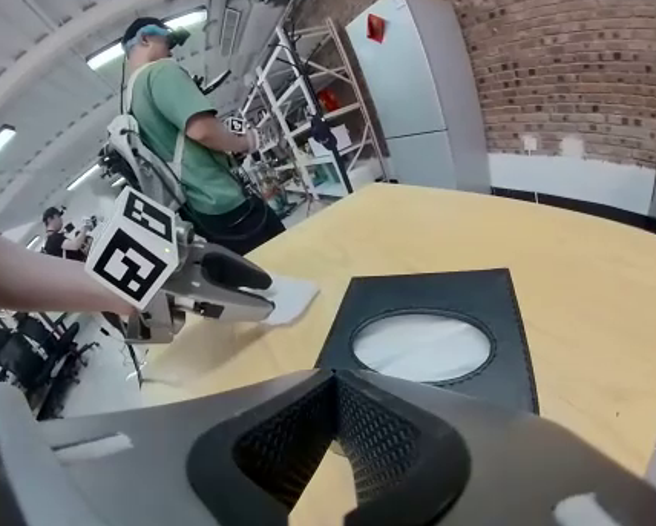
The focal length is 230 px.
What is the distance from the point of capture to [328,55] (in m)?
2.038

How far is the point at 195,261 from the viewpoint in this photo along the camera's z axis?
24.3cm

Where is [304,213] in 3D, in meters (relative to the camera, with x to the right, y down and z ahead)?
(-0.313, -0.639, 2.972)

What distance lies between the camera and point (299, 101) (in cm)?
262.5

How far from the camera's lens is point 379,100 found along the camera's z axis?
133.4 centimetres

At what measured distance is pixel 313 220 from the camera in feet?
1.716

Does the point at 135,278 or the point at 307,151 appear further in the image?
the point at 307,151

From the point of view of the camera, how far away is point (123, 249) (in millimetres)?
151

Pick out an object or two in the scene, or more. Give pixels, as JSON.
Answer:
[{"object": "box", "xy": [436, 332]}]

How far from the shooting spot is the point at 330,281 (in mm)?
309

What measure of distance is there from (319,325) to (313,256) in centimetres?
15.4

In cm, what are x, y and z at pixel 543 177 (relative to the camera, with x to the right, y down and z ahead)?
(146.9, -57.4, 116.5)

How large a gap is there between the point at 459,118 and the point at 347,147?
1.368 m

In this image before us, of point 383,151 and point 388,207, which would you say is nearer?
point 388,207

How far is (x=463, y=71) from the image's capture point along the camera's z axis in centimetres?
106.2

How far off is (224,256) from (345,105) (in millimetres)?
2728

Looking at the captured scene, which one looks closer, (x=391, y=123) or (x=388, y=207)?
(x=388, y=207)

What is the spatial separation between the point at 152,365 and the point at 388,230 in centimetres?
42.8
